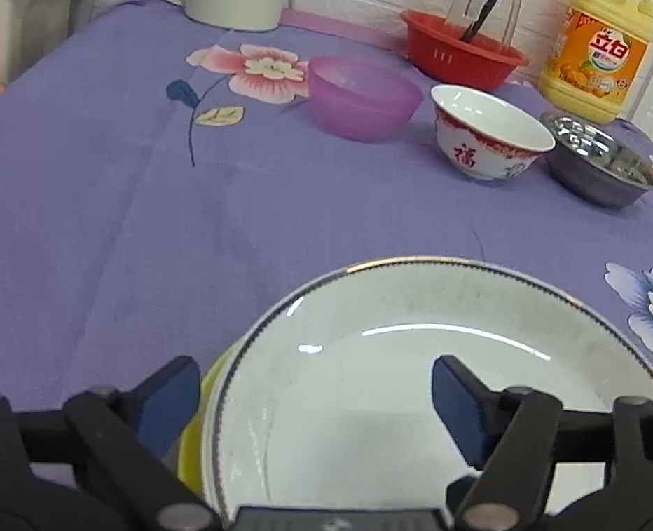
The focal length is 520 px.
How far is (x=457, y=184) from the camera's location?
1.327 ft

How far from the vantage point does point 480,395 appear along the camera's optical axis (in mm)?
113

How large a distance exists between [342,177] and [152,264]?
0.164 metres

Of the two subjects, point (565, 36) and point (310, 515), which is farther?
point (565, 36)

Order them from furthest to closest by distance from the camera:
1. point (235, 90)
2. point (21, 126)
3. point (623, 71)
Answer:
point (623, 71)
point (235, 90)
point (21, 126)

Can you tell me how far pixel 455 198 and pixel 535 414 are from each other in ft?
1.022

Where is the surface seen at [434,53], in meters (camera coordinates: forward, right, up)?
(0.613, 0.136, 0.267)

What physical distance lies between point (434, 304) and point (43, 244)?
19.0cm

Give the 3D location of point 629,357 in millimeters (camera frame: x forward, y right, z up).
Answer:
(172, 114, -36)

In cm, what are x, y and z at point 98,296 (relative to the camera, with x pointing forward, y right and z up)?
(22.2, -10.4, -1.5)

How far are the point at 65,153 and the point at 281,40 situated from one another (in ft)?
1.263

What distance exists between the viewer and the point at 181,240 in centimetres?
26.7

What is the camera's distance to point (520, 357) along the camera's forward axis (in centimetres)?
18.9

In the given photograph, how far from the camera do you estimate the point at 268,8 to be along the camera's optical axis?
608mm

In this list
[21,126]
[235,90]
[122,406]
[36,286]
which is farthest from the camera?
[235,90]

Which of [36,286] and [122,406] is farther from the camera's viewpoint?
[36,286]

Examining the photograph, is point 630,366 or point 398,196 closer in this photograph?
point 630,366

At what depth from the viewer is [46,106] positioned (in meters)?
0.340

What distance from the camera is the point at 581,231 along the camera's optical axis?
405mm

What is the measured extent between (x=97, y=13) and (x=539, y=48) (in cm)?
72.1

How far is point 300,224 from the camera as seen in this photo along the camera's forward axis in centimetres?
30.7

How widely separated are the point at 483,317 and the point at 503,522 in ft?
0.434

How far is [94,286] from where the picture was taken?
0.226 metres
